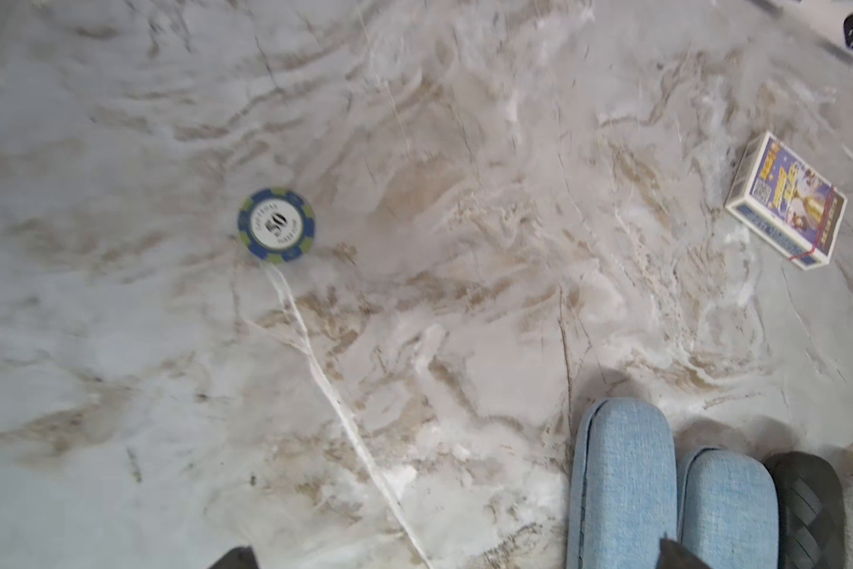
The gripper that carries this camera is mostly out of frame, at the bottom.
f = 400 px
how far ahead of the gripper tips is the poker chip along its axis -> 16.4 cm.
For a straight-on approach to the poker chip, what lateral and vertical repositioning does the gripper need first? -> Left: 10.0 cm / up: 4.3 cm.
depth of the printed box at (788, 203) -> 29.6 cm.
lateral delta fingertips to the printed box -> Right: 24.8 cm.
